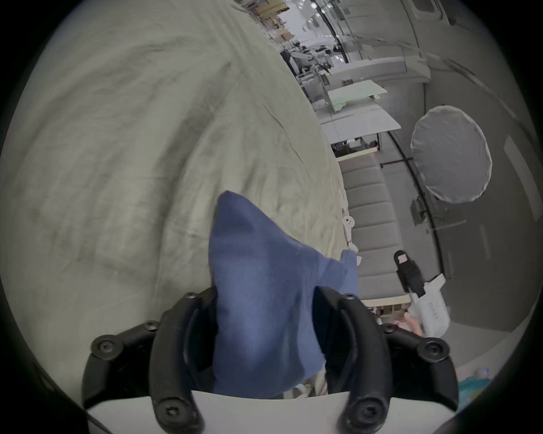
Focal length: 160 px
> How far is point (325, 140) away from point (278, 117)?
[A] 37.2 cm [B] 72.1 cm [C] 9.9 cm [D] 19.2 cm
[B] 72.1 cm
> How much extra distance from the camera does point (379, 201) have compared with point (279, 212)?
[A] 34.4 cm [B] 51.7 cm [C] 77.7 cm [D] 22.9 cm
[C] 77.7 cm
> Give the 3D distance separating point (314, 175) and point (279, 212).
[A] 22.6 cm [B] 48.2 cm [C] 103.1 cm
[A] 22.6 cm
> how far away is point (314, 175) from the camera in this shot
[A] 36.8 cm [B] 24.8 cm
[A] 36.8 cm
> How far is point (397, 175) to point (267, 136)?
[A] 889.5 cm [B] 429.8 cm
[A] 889.5 cm
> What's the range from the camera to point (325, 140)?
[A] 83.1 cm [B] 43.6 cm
[A] 83.1 cm
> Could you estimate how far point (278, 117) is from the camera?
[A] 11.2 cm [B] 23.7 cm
[B] 23.7 cm
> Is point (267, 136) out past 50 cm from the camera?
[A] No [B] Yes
[A] No
